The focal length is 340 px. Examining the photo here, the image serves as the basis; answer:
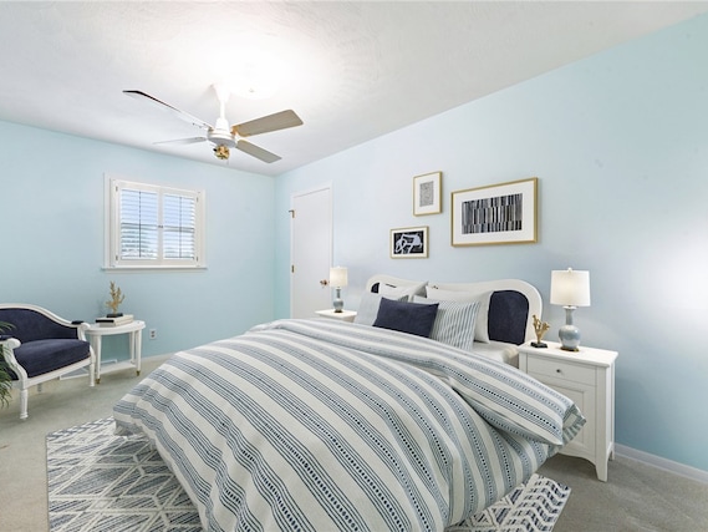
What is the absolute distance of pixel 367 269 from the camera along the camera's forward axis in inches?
157

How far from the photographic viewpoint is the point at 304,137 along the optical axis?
373cm

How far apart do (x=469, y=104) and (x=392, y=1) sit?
4.77 ft

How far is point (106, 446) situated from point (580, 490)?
115 inches

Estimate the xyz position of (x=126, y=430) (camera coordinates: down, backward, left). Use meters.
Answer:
(1.02, -2.07, 1.41)

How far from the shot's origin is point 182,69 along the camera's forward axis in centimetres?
238

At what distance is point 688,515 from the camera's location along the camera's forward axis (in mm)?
1698

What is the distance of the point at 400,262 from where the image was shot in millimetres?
3636

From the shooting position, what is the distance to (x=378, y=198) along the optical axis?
12.6 feet

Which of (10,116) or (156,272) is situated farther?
(156,272)

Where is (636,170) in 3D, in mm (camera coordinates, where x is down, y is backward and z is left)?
(-621, -2214, -1829)

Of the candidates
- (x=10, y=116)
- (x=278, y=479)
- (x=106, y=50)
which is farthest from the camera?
(x=10, y=116)

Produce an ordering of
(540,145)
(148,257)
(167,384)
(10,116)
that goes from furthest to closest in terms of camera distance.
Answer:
(148,257), (10,116), (540,145), (167,384)

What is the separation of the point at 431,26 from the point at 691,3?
1416 millimetres

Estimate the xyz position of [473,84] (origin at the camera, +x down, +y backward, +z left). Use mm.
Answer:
(-1441, -2693, -945)

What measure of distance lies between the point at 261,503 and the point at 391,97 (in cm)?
290

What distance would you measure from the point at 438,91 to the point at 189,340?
4177mm

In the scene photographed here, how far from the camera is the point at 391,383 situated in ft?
4.59

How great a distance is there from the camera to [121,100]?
2852 mm

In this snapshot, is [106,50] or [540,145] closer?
[106,50]

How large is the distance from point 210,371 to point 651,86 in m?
3.13

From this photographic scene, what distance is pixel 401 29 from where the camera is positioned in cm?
204

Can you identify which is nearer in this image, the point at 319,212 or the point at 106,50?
the point at 106,50
